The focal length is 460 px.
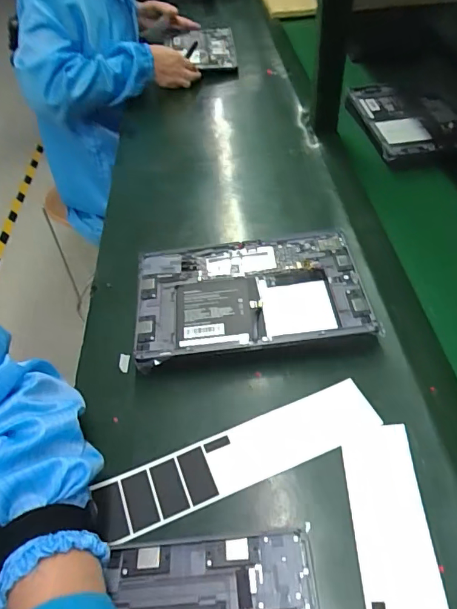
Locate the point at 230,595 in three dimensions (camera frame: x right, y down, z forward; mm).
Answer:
(2, 208, 330)

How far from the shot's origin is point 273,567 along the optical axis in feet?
1.105

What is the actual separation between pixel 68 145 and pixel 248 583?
0.952 m

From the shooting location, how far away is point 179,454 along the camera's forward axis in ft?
1.417

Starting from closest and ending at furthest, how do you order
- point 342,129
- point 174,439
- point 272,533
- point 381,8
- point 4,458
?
point 4,458 < point 272,533 < point 174,439 < point 342,129 < point 381,8

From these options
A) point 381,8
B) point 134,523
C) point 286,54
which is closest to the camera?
point 134,523

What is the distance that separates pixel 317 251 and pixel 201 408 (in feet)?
0.786

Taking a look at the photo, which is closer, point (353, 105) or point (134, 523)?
point (134, 523)

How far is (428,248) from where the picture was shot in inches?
23.45

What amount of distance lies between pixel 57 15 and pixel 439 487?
900 mm

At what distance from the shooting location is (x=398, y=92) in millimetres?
843

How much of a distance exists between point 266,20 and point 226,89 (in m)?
0.373

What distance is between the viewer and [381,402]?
0.450 meters

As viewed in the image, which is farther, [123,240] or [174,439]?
[123,240]

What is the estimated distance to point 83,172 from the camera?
106.4 cm

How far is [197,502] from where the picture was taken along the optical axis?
39.9 cm

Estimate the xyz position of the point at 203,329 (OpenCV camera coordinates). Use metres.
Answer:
(-0.027, 0.027, 0.497)

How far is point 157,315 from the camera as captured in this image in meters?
0.521

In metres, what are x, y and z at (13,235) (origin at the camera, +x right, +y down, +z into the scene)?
(-0.922, -0.295, 1.983)

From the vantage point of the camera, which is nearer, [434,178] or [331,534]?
[331,534]

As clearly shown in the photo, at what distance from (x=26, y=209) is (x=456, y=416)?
2000 mm

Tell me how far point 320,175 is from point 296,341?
33.0 centimetres

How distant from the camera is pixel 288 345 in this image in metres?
0.480
